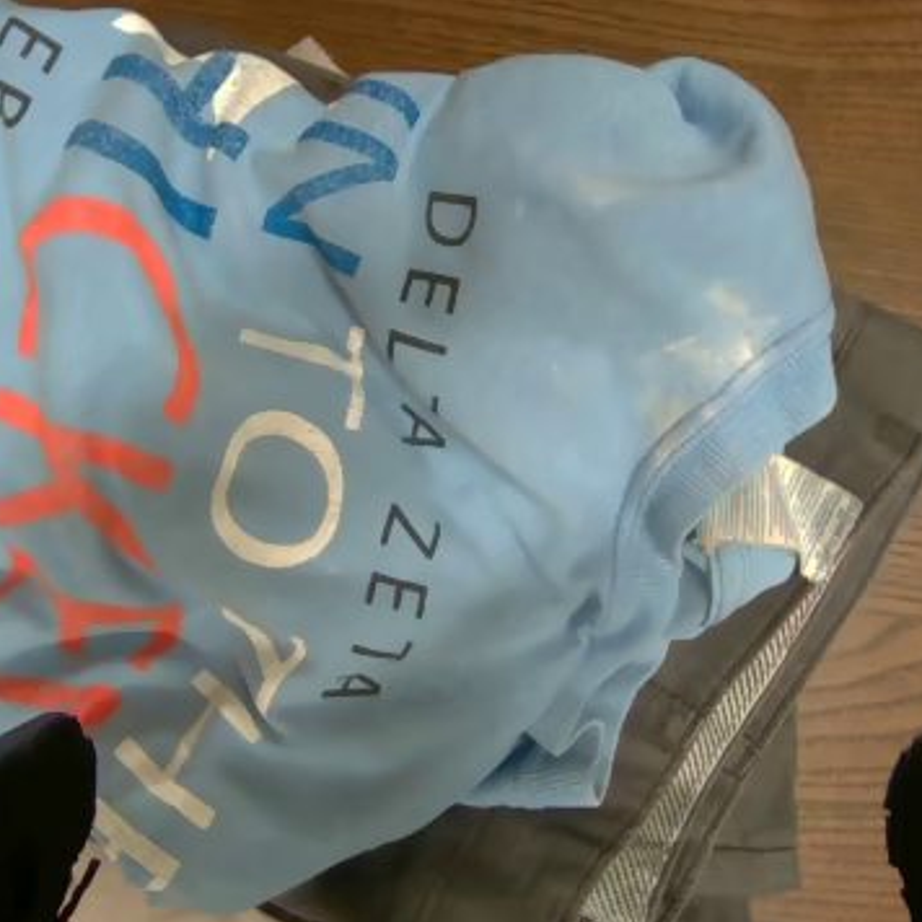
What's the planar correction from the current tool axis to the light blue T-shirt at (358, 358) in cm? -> left 3.2 cm, up 0.8 cm
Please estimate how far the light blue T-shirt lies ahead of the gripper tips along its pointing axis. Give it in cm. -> 11.6 cm
